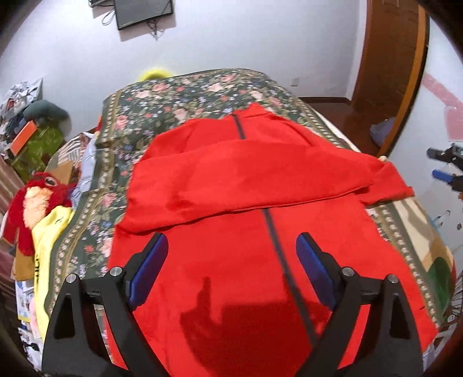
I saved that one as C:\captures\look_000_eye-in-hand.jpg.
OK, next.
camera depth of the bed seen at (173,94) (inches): 20
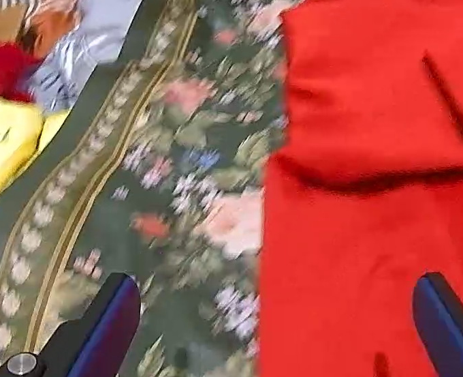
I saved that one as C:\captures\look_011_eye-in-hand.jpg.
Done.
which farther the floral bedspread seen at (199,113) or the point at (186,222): floral bedspread seen at (199,113)
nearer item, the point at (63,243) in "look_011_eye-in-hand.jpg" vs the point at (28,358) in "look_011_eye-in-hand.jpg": point at (28,358) in "look_011_eye-in-hand.jpg"
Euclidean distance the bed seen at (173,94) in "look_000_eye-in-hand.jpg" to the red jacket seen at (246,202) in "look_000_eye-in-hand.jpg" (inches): 19
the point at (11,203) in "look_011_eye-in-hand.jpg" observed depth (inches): 9
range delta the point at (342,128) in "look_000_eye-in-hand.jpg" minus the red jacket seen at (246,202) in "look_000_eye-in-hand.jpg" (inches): 42
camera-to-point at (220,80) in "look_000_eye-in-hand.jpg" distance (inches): 23
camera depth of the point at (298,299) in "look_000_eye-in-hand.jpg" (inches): 6
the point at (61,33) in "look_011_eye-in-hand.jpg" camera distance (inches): 25
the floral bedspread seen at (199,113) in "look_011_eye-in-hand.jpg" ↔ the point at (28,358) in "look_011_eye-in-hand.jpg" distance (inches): 11
